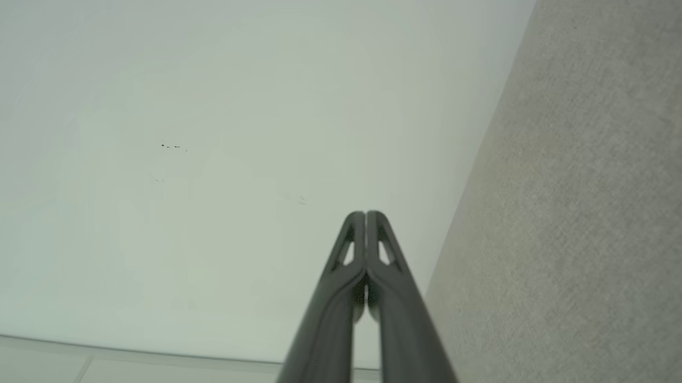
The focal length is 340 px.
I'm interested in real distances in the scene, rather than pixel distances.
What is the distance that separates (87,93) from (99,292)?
467 millimetres

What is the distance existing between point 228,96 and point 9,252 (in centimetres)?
61.9

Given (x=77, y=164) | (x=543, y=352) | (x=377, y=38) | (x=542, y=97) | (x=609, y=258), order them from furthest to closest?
(x=77, y=164), (x=377, y=38), (x=542, y=97), (x=543, y=352), (x=609, y=258)

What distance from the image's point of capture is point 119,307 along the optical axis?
2.635 feet

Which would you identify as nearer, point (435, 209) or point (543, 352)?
point (543, 352)

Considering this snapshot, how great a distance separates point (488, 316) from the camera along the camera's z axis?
0.294 m

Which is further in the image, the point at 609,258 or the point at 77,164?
the point at 77,164

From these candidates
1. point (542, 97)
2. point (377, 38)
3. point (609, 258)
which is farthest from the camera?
point (377, 38)

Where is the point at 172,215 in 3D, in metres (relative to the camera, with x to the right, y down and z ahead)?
(-0.328, 0.047, 0.669)

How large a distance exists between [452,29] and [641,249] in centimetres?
44.3

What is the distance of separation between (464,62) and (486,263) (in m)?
0.347

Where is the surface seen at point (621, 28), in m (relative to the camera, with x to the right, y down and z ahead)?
(0.161, -0.094, 0.179)

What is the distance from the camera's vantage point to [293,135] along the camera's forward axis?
610 mm

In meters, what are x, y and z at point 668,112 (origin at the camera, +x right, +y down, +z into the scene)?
(0.154, -0.038, 0.144)

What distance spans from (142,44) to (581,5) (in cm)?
59.7

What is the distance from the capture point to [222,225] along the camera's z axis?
2.200 ft

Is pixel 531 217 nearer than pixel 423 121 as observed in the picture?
Yes

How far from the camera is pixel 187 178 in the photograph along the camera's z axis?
0.637 m

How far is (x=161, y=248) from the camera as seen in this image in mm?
706

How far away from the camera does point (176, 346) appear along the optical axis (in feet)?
2.768

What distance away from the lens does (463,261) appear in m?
0.384

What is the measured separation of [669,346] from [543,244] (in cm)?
10.1

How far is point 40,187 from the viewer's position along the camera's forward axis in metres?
0.654
